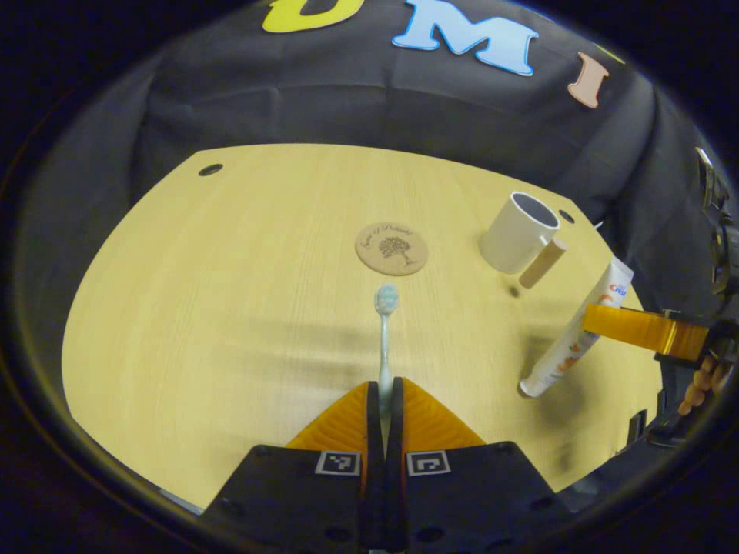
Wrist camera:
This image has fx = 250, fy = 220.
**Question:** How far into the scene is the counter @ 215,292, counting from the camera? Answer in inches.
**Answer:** 11

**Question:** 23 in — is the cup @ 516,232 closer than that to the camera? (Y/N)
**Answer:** Y

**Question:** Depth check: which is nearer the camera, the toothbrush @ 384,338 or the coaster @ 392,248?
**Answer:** toothbrush

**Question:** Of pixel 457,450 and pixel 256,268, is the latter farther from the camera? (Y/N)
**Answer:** Y

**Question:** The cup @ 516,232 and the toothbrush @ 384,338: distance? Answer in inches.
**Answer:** 10

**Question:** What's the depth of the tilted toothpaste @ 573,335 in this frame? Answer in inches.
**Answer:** 6

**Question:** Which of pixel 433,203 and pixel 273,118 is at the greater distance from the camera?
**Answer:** pixel 273,118

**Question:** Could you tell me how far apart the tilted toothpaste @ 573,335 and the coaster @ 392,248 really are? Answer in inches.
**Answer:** 10

